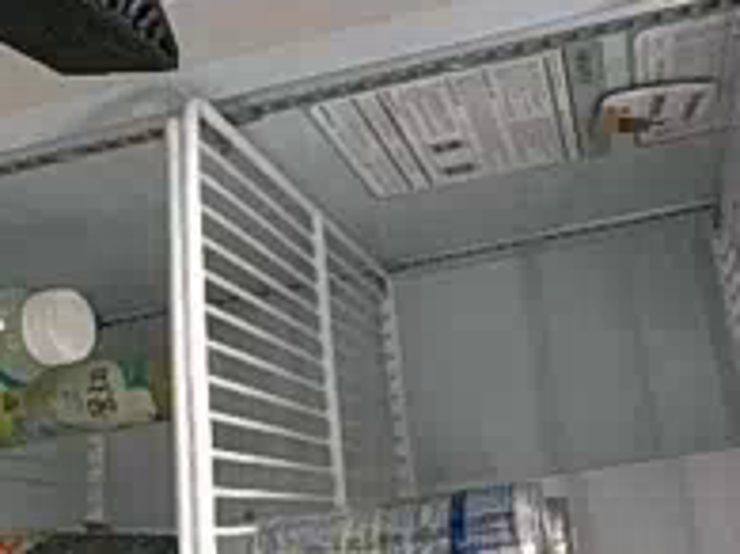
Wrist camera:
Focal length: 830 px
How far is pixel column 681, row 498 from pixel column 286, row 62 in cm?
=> 42.5
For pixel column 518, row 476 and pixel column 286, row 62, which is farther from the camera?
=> pixel column 518, row 476
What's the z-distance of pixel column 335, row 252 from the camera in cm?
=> 61.4
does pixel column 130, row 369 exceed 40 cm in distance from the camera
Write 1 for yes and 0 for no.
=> 1
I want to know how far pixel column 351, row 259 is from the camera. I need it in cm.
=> 64.3
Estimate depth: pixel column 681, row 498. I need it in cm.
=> 59.3
